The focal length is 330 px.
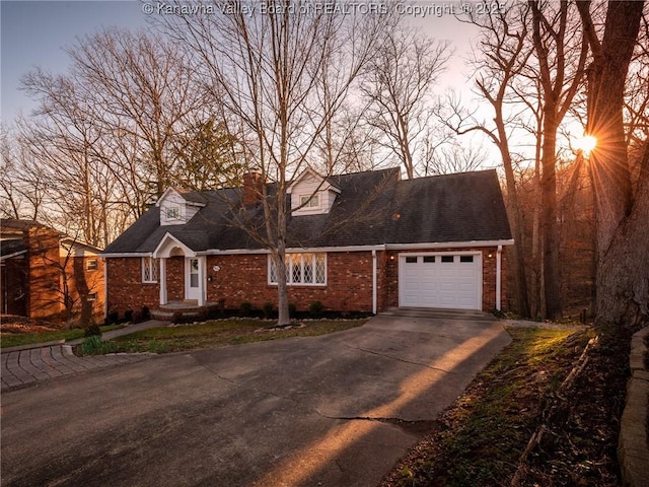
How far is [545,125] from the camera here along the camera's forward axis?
12484mm

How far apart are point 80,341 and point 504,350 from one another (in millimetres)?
11622

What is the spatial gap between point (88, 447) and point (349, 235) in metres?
10.5

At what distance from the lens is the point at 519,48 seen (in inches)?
514

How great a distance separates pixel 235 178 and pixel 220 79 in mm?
2891

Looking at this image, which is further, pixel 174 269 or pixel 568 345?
pixel 174 269

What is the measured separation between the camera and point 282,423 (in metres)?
4.24

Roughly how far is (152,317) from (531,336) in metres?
14.8

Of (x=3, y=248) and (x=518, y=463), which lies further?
(x=3, y=248)

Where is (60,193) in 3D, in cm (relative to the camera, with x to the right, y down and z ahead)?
(-1581, -300, 1962)

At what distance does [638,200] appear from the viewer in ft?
19.2

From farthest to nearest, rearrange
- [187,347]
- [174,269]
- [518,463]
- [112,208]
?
[112,208]
[174,269]
[187,347]
[518,463]

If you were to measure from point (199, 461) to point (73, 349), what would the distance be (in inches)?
280

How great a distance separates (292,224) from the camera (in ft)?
49.6

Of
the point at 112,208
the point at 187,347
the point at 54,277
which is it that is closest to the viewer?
the point at 187,347

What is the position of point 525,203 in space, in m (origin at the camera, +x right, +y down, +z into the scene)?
(13.28, -2.64, 21.62)

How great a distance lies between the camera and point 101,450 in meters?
3.70

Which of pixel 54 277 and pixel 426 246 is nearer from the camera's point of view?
pixel 426 246

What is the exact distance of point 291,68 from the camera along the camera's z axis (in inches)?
390

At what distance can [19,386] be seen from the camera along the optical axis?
18.9 ft

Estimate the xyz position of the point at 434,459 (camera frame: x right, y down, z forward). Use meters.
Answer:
(1.15, 2.24, 3.41)

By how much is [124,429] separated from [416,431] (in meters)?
3.67

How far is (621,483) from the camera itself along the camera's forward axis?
2459 millimetres
